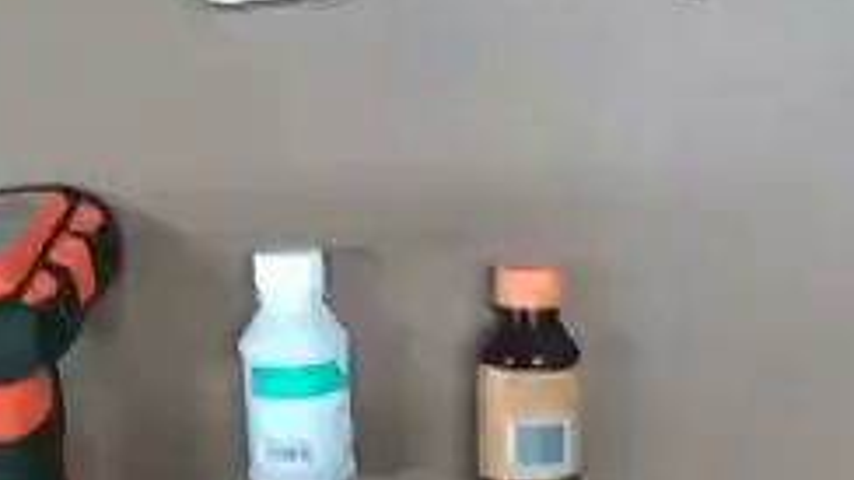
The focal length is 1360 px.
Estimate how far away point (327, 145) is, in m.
0.579
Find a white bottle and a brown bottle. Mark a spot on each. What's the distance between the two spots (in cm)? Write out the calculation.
White bottle: at (295, 348), depth: about 55.8 cm
Brown bottle: at (526, 355), depth: about 56.1 cm
Gap across the image: about 9.5 cm
Depth gap = 56.1 - 55.8 = 0.3 cm
Straight-line distance = sqrt(gap across the image^2 + depth gap^2) = sqrt(9.5^2 + 0.3^2) = 9.5 cm
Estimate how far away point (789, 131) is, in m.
0.575
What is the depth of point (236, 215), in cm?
58.6
